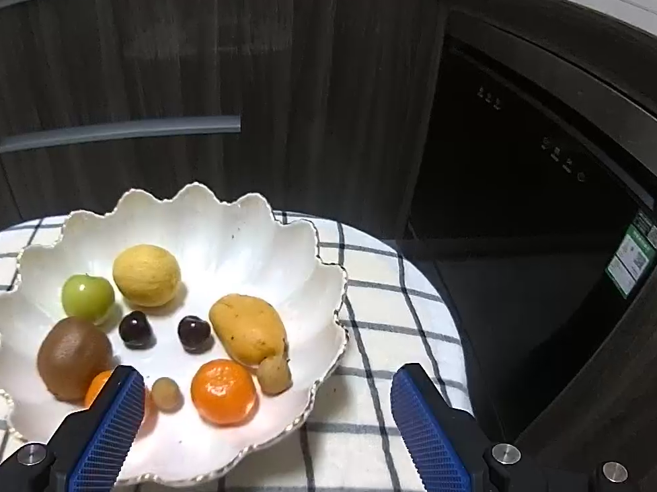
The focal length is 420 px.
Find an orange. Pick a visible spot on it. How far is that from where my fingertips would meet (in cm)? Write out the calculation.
Where the fingertips would meet: at (271, 374), depth ≈ 12.9 cm
Orange: at (221, 389), depth ≈ 27.1 cm
Ahead = object depth - fingertip depth = 27.1 - 12.9 = 14.2 cm
Right of the fingertips ≈ -3.2 cm
Down from the fingertips ≈ 5.1 cm
Straight-line distance = √(ahead² + right² + down²) = √(14.2² + (-3.2)² + 5.1²) = 15.4 cm
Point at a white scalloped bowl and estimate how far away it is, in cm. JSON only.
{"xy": [228, 247], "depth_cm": 40.1}
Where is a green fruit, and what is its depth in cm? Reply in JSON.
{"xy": [87, 298], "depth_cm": 32.2}
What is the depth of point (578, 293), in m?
0.40
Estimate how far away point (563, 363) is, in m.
0.42
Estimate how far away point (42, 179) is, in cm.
88.5
